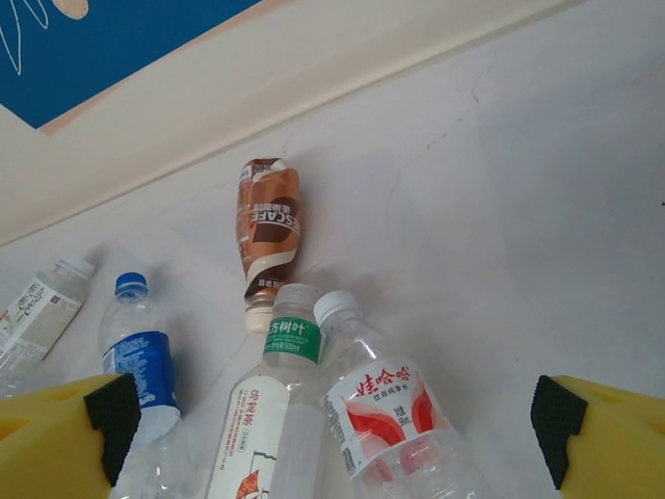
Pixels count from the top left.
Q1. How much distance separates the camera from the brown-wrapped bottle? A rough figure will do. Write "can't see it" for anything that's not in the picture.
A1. 14 inches

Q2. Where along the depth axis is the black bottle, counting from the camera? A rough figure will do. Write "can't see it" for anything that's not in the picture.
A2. can't see it

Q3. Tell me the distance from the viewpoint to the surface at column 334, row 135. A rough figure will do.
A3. 18 inches

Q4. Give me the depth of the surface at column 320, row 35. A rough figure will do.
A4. 18 inches

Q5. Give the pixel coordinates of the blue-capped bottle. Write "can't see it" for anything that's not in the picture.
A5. column 138, row 364

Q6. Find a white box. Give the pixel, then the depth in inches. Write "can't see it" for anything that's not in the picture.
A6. can't see it

